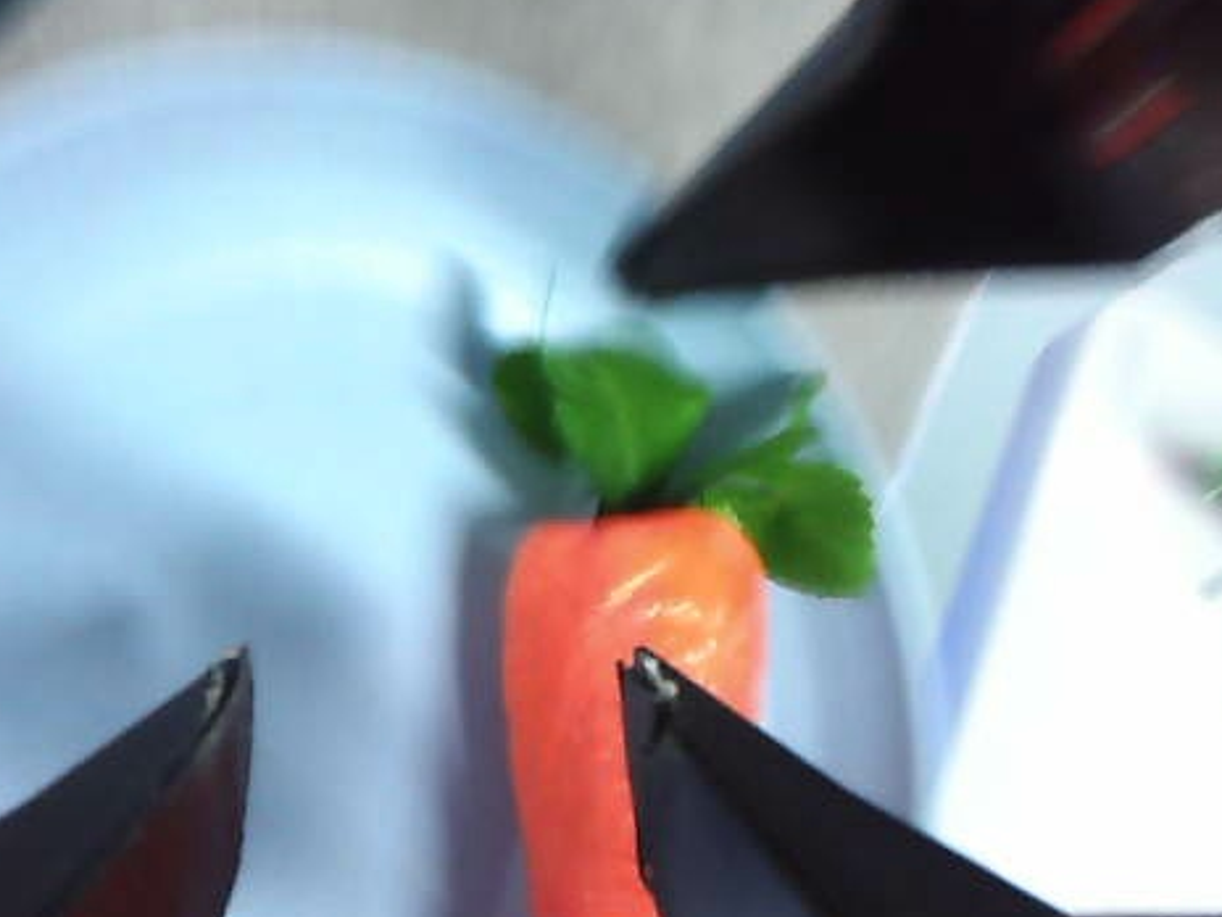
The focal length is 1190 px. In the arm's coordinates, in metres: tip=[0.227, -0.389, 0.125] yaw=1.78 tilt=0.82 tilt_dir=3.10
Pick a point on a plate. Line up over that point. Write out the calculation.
Plate: at (296, 480)
Going straight down, the gripper lands at: (303, 814)
Gap right in the image ≈ -0.005 m
Gap up in the image ≈ 0.061 m
Image right, in the arm's axes = (cos(yaw), sin(yaw)) = (cos(1.78), sin(1.78)) = (-0.208, 0.978)
Image up, in the arm's axes = (-sin(yaw), cos(yaw)) = (-0.978, -0.208)
Move = gap right · image right + gap up · image up = -0.005 · (-0.208, 0.978) + 0.061 · (-0.978, -0.208) = (-0.059, -0.018) m
Target = tip + move = (0.227, -0.389) + (-0.059, -0.018) = (0.168, -0.407) m
Length of the move = √((-0.059)² + (-0.018)²) = 0.062 m
Already lined up (within 0.02 m)? 0.062 ≥ 0.02, so no
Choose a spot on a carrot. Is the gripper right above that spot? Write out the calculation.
Carrot: at (664, 573)
Going straight down, the gripper lands at: (303, 814)
Gap right in the image ≈ 0.055 m
Gap up in the image ≈ 0.035 m
Image right, in the arm's axes = (cos(yaw), sin(yaw)) = (cos(1.78), sin(1.78)) = (-0.208, 0.978)
Image up, in the arm's axes = (-sin(yaw), cos(yaw)) = (-0.978, -0.208)
Move = gap right · image right + gap up · image up = 0.055 · (-0.208, 0.978) + 0.035 · (-0.978, -0.208) = (-0.046, 0.047) m
Target = tip + move = (0.227, -0.389) + (-0.046, 0.047) = (0.181, -0.342) m
Length of the move = √((-0.046)² + 0.047²) = 0.066 m
Lined up (within 0.02 m)? 0.066 ≥ 0.02, so no
